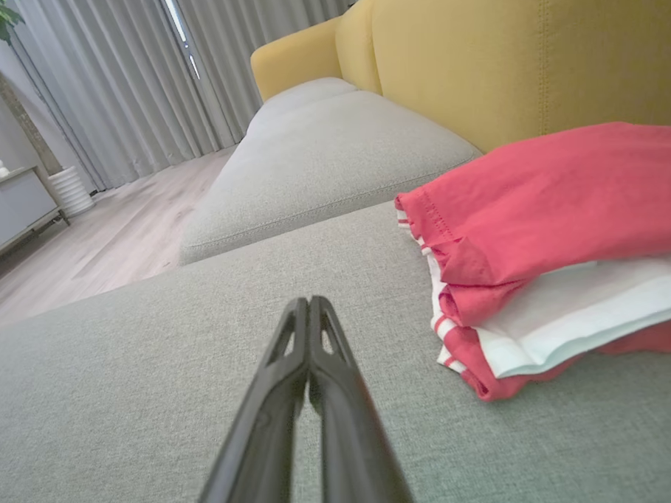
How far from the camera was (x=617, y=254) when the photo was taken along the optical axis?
17.4 centimetres

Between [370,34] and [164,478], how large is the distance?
162.3 centimetres

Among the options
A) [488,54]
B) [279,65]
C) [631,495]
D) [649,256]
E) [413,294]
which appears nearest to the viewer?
[631,495]

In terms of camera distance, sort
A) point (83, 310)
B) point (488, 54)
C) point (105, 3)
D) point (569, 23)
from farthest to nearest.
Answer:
point (105, 3)
point (488, 54)
point (569, 23)
point (83, 310)

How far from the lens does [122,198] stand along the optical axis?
2954 millimetres

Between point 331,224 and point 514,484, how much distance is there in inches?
12.21

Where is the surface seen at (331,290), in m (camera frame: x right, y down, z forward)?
(-0.004, 0.030, 0.275)

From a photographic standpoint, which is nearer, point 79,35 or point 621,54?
point 621,54

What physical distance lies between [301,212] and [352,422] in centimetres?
53.1

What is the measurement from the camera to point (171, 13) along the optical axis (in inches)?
120.16

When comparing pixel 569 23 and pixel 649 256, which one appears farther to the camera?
pixel 569 23

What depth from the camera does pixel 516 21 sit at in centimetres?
50.0

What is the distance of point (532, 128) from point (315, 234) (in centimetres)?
36.5

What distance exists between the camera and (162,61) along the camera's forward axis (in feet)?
10.50

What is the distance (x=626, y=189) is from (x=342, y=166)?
1.554ft

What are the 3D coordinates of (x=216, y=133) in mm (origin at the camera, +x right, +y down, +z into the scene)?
(-1149, -1141, 3509)

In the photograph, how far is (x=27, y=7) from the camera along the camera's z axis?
288.1 centimetres

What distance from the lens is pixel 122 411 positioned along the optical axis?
0.719 feet

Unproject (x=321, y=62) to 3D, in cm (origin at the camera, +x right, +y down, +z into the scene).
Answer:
(-9.9, -126.2, 251.7)

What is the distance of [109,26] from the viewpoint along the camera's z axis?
303.4cm

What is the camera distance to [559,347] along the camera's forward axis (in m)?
0.16

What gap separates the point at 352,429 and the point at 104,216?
3.02 metres

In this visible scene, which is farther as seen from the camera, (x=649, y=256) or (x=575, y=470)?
(x=649, y=256)
